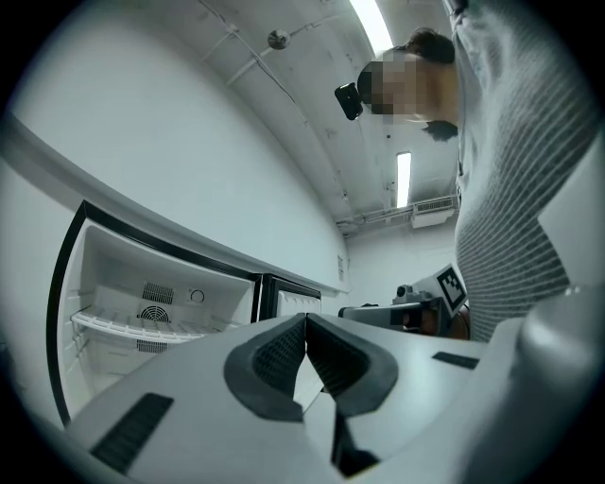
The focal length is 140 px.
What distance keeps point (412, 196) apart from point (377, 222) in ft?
3.513

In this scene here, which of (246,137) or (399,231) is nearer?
(246,137)

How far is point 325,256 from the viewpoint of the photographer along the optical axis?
95.47 inches

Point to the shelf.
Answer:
(133, 326)

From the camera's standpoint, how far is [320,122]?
5.596 feet

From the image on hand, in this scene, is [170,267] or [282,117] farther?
[282,117]

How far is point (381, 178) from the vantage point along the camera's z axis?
2433 mm

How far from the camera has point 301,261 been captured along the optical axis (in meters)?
1.734

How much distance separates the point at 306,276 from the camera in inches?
69.49

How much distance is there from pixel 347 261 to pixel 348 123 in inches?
117.13

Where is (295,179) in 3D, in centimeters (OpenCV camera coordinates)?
(-11.8, -95.6, 204.0)

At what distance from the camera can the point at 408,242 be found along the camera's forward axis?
119.67 inches

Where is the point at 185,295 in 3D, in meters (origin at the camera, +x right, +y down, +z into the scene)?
(-0.368, 0.166, 0.360)

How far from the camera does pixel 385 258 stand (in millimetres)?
3207

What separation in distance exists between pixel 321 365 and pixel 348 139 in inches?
101.46

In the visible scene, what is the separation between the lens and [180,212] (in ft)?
2.181

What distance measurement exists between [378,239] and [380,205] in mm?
913

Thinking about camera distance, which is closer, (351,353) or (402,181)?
(351,353)
